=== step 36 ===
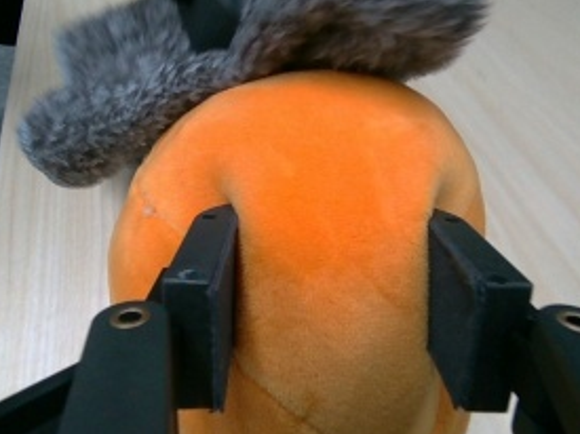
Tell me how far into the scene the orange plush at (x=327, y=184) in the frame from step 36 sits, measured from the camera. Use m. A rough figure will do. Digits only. 0.09
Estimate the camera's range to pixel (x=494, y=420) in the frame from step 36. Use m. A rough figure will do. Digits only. 0.19
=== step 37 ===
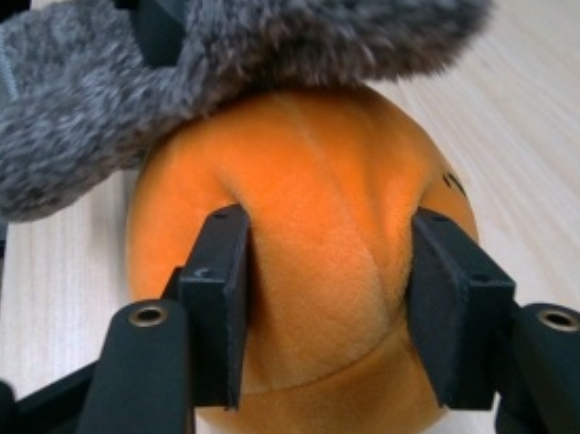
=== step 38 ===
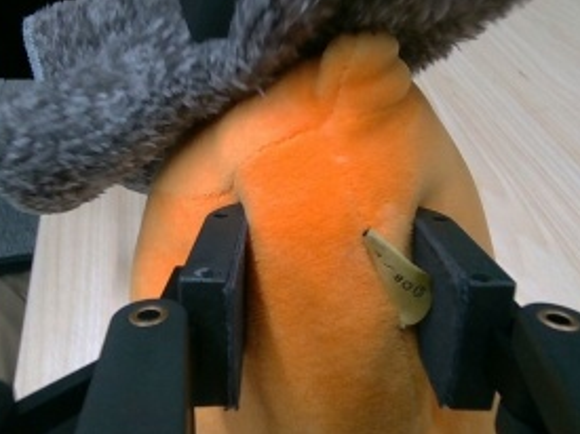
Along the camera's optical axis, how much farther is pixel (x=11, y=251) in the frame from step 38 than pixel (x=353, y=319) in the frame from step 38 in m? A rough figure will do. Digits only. 0.98
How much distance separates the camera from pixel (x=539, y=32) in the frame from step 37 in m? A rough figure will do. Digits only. 0.40
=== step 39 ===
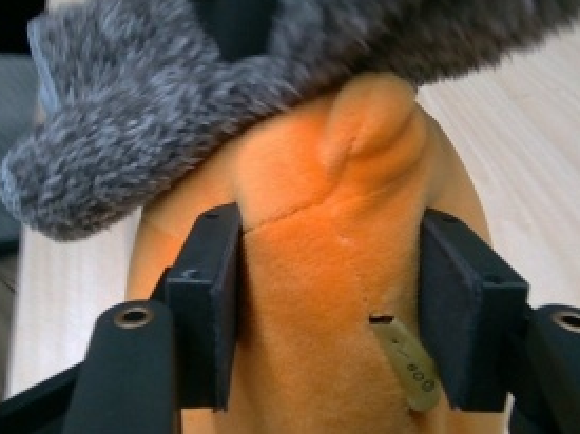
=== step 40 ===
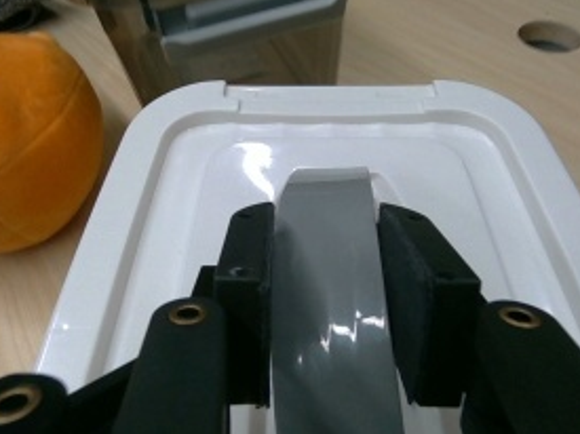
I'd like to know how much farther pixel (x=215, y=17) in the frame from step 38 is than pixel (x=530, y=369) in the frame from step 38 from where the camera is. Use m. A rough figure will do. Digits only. 0.03
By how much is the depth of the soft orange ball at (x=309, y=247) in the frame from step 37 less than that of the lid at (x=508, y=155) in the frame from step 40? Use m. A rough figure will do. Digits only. 0.10
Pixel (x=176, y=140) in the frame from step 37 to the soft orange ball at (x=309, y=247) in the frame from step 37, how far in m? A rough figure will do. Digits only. 0.04
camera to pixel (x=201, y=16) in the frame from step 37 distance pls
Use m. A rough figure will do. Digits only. 0.10
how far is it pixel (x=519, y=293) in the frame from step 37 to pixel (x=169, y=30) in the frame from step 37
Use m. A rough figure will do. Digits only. 0.21
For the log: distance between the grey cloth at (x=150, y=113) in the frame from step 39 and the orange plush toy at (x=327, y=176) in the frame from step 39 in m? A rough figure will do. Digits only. 0.04
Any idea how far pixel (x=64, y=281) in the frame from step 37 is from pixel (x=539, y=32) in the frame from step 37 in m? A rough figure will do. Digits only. 0.43
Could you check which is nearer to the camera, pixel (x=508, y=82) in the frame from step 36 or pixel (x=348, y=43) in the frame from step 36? pixel (x=348, y=43) in the frame from step 36
